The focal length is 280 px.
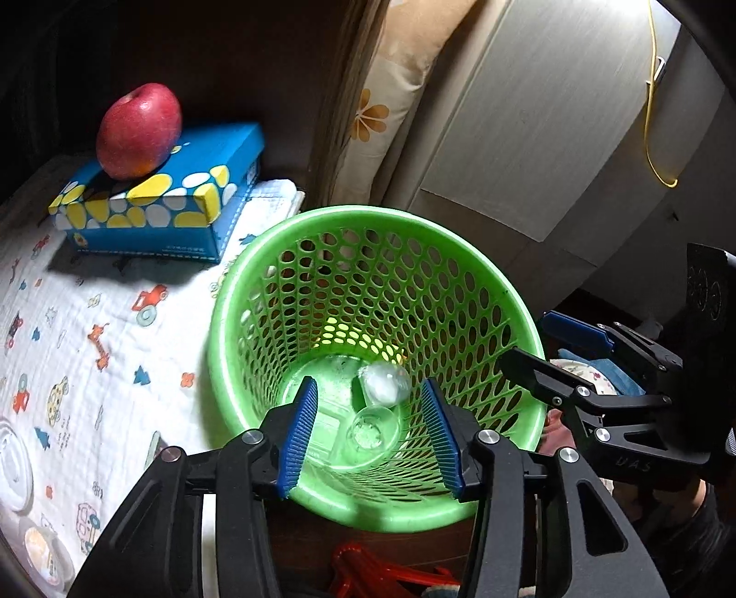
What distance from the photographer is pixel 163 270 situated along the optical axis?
0.221 metres

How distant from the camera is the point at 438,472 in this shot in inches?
8.50

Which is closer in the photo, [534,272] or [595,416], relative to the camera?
[595,416]

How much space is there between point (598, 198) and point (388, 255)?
0.672 metres

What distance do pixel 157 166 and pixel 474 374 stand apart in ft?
1.258

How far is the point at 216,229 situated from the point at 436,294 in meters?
0.243

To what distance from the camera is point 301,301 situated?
310mm

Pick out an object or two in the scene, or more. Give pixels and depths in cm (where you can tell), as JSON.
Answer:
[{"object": "white cloth", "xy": [91, 330]}, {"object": "blue box", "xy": [183, 202], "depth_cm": 17.0}, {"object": "basket", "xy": [257, 295], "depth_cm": 21.4}, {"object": "red apple", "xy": [138, 130]}]

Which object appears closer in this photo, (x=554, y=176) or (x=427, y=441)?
(x=427, y=441)

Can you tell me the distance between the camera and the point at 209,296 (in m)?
0.221

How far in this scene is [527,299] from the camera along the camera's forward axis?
852mm

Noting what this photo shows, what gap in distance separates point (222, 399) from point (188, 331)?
0.322ft

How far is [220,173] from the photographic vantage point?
0.618ft

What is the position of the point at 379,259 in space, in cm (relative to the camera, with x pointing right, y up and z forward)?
(1.3, 5.7, 30.2)

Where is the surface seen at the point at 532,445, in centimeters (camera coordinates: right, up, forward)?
(12.3, -9.9, 16.7)

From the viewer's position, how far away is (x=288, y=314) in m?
0.298

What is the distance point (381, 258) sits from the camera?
301 millimetres

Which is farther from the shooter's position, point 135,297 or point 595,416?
point 135,297
